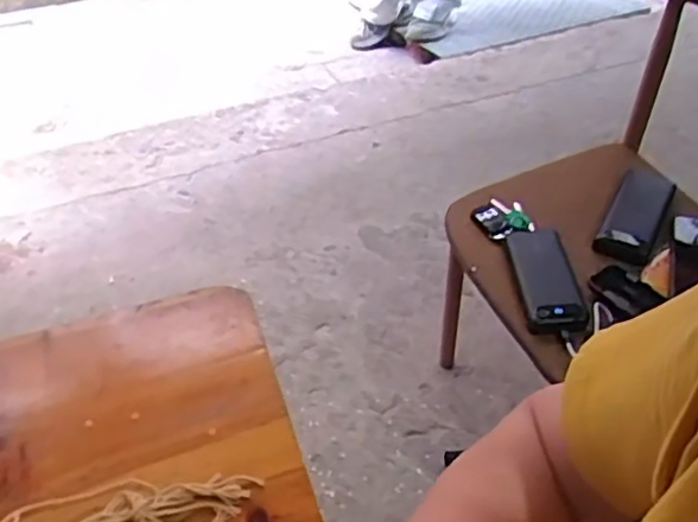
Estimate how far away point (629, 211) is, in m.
0.973
